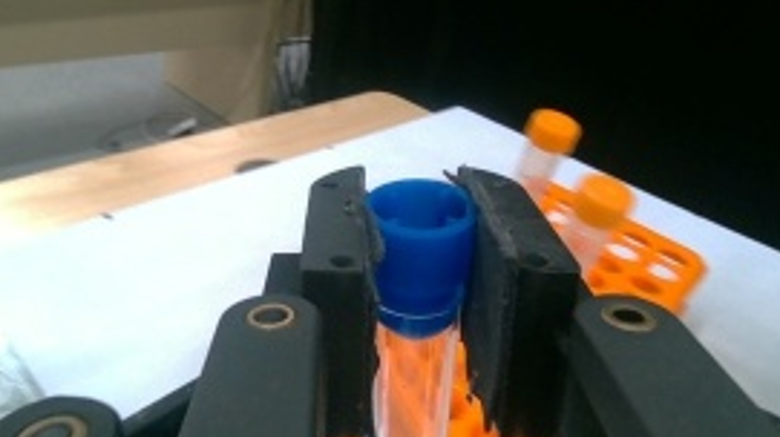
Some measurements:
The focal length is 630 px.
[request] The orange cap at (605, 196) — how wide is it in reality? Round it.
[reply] approximately 2 centimetres
